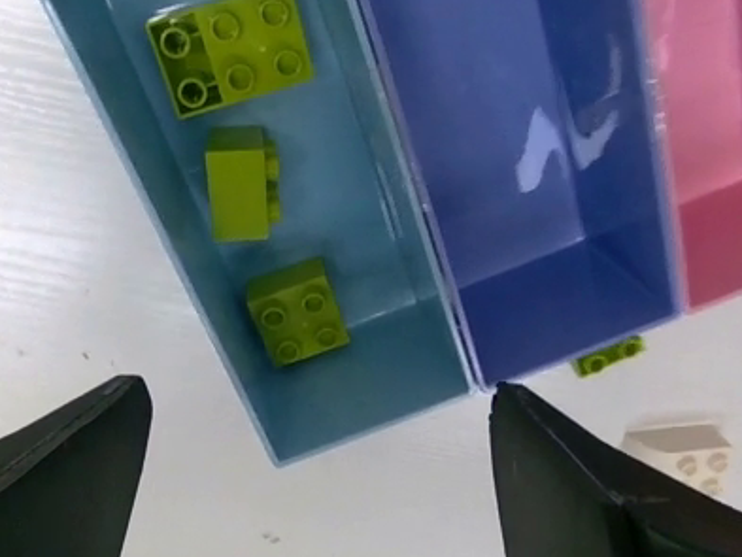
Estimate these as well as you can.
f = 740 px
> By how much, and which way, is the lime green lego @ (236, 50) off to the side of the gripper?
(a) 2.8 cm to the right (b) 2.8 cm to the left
(b)
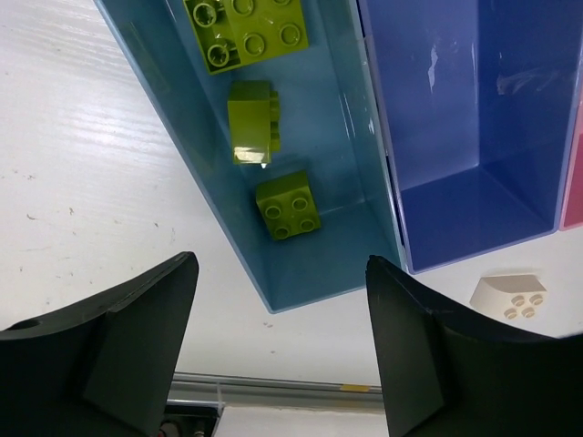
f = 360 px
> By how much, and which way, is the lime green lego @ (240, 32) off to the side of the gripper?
1.7 cm to the left
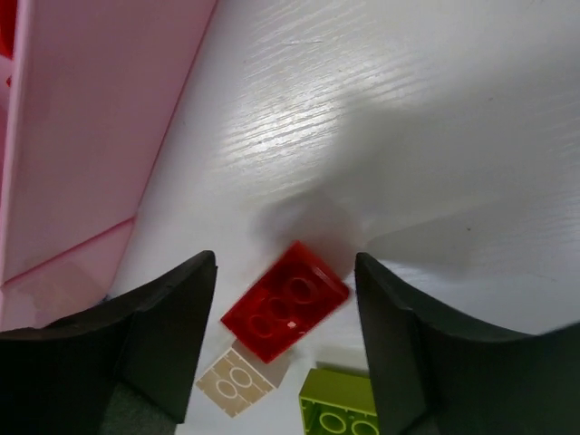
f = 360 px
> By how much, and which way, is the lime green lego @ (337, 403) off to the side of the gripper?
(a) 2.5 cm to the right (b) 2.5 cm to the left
(a)
